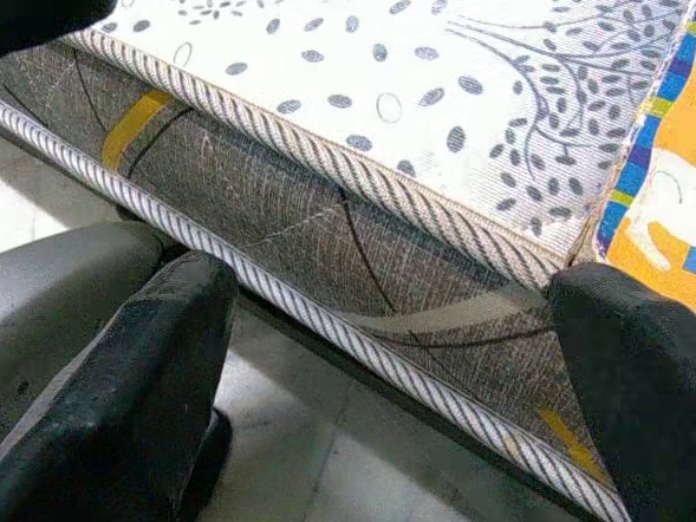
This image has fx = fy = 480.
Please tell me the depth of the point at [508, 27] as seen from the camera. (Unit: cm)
Close to 15.1 cm.
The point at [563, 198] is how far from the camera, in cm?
The depth is 12.4 cm.
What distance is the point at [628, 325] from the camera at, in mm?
72 mm from the camera.
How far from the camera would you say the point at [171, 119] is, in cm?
Close to 18.1 cm.
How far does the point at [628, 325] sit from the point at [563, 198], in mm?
60 mm or so.
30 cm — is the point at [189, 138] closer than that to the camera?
Yes.
